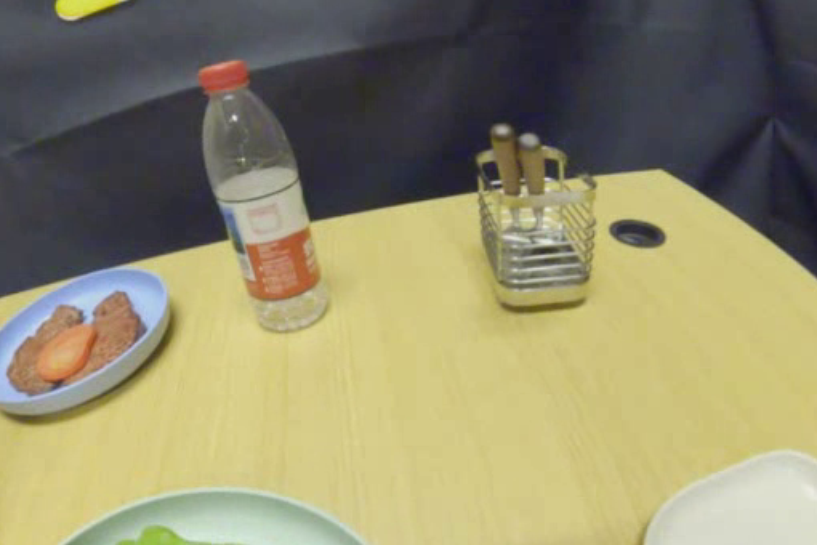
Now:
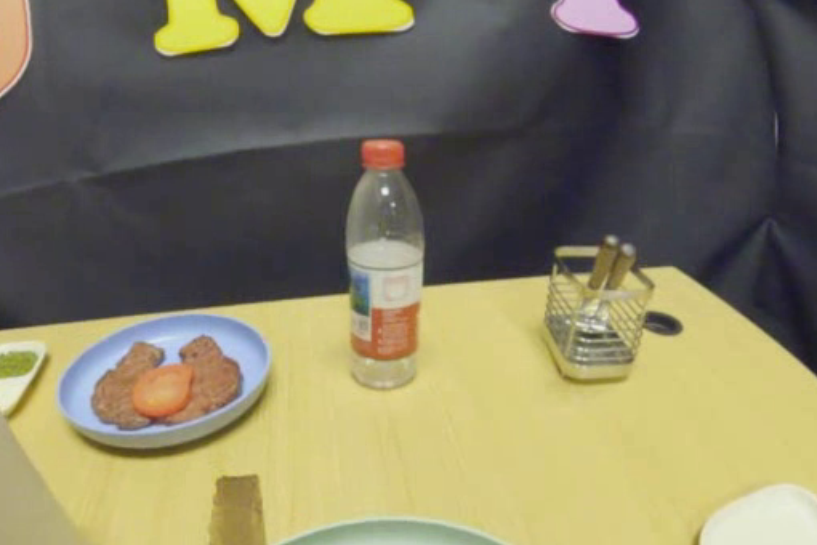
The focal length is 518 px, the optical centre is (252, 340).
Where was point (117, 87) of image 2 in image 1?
[30, 59]
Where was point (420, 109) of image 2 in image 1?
[340, 28]
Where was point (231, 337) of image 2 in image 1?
[141, 290]
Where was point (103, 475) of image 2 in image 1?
[7, 443]
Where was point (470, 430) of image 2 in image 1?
[373, 375]
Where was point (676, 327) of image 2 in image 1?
[658, 238]
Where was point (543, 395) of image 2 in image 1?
[473, 327]
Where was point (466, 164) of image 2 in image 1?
[404, 78]
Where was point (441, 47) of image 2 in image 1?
out of view
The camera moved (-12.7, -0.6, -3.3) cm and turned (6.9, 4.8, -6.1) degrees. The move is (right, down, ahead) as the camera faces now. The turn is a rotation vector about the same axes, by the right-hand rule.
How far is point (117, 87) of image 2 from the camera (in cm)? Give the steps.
Same point in image 1: (30, 59)
Lens distortion: too large to triangulate
Depth ≈ 63.0 cm
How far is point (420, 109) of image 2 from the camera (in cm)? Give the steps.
Same point in image 1: (340, 28)
Lens distortion: too large to triangulate
Depth ≈ 62.9 cm
